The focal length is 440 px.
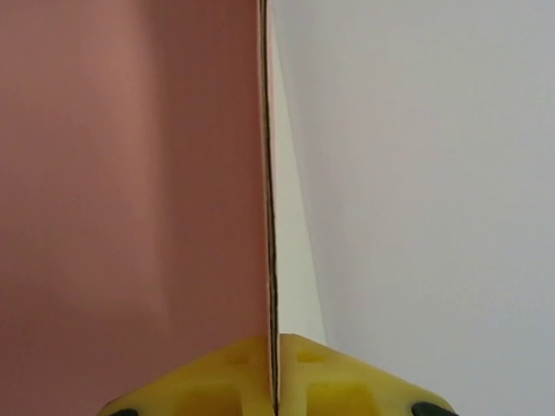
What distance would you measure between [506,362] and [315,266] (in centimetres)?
23.0

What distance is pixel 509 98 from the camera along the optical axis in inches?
16.72

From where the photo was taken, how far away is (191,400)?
73 mm

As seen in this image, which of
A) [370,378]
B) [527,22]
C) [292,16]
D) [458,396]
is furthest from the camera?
[458,396]

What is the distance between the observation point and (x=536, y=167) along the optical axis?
0.435m

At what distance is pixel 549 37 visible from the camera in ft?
1.321

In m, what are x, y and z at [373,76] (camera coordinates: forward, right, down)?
(0.453, 0.099, -0.136)

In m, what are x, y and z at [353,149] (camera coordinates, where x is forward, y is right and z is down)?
(0.481, 0.082, -0.064)

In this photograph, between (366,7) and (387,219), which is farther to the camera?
(387,219)

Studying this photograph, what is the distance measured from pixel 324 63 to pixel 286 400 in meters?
0.438

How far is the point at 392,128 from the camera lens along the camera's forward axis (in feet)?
1.515

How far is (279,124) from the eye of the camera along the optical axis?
451mm

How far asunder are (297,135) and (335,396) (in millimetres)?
435

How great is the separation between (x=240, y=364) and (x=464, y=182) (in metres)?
0.428

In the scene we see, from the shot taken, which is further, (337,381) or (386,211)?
(386,211)

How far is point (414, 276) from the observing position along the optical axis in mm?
498

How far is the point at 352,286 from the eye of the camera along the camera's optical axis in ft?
1.724

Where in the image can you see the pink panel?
(93, 173)
